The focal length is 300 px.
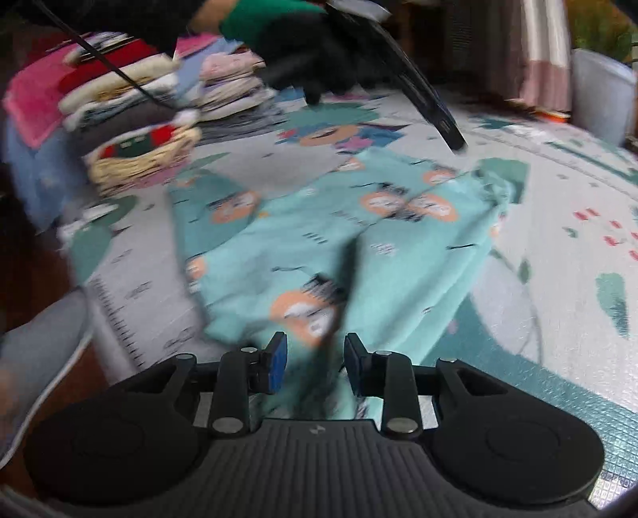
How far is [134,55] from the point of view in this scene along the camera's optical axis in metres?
0.43

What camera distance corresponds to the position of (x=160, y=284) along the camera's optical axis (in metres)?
0.31

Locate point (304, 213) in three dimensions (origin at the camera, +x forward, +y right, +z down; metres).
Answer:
(0.369, -0.018, -0.070)

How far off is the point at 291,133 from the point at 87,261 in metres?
0.53

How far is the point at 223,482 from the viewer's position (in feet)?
0.13

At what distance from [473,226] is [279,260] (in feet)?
0.69

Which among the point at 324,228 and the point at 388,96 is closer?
the point at 324,228

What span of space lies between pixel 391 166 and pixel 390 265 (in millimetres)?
275

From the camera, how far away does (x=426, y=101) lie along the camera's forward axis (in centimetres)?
22.2

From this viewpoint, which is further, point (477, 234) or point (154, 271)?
point (154, 271)

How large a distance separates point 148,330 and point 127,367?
0.05 meters

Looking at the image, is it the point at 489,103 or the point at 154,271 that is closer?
the point at 154,271

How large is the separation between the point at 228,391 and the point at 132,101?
69.7cm

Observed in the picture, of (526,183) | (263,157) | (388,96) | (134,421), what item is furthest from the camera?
(388,96)

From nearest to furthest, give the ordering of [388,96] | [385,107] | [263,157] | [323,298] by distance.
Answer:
[323,298]
[263,157]
[385,107]
[388,96]

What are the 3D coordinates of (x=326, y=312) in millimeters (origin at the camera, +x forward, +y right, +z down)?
(245, 7, 36)

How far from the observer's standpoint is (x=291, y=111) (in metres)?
0.87

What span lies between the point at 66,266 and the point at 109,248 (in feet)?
0.34

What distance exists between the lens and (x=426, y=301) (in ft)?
0.76

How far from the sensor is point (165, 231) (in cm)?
39.7

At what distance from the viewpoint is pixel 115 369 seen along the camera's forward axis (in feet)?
0.73

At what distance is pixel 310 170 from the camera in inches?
18.90

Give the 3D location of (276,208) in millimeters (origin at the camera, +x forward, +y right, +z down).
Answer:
(378, -55, -79)
